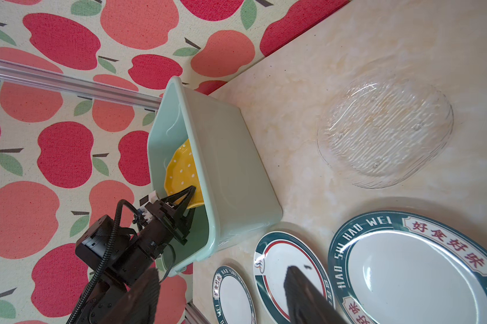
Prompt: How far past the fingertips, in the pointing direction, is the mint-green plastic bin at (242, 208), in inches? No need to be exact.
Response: roughly 9 in

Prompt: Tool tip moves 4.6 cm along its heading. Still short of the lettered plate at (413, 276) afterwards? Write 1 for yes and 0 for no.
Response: 1

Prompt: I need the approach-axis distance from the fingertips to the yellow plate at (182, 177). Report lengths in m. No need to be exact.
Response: roughly 0.37 m

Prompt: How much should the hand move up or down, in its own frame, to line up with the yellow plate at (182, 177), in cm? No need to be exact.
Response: 16 cm down

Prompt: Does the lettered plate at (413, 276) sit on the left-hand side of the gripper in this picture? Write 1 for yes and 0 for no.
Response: 0

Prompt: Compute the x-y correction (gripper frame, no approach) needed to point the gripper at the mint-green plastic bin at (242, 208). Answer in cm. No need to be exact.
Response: 4 cm right, 13 cm down

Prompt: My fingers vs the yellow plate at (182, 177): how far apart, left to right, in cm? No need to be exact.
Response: 9 cm left

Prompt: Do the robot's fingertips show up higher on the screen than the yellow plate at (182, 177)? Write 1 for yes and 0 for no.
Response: 0

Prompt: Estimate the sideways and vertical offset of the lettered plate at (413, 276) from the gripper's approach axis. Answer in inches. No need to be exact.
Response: 10 in right, 5 in down

